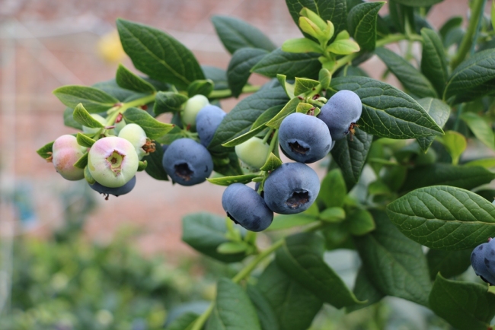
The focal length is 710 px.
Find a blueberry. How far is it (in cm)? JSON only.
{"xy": [291, 188], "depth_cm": 20.6}
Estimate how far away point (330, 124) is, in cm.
20.7
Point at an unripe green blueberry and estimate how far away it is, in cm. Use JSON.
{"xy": [113, 161], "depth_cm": 21.5}
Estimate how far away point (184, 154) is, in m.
0.236
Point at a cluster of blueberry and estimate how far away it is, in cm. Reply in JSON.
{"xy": [298, 174], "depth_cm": 20.6}
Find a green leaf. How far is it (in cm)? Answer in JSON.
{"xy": [388, 109], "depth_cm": 21.2}
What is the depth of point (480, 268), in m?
0.207
